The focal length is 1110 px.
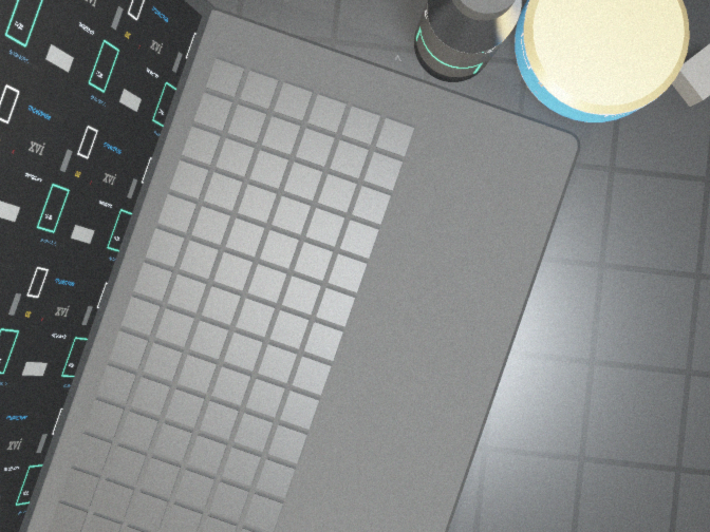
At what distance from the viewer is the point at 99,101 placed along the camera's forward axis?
1.677 ft

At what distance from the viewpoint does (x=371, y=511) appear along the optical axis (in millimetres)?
584

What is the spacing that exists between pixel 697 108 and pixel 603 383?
0.516 feet

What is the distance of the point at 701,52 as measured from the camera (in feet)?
1.920

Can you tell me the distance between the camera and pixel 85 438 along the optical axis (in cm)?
57.9

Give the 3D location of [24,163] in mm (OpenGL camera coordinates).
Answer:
(-141, 44, -471)

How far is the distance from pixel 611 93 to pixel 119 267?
26.9 cm

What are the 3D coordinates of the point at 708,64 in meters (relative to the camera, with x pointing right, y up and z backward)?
(0.184, 0.105, -0.585)

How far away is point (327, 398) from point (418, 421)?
5.0 centimetres

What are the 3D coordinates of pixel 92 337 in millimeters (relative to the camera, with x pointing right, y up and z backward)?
(-137, -37, -578)

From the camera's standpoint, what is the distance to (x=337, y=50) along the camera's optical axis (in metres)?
0.590

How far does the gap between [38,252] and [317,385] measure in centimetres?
16.3

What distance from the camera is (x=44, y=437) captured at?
0.563 metres

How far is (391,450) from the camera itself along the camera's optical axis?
585 millimetres

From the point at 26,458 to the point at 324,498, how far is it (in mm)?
153

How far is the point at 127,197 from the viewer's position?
1.852 ft

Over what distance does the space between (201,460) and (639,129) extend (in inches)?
11.56

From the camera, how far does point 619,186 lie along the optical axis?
1.981ft
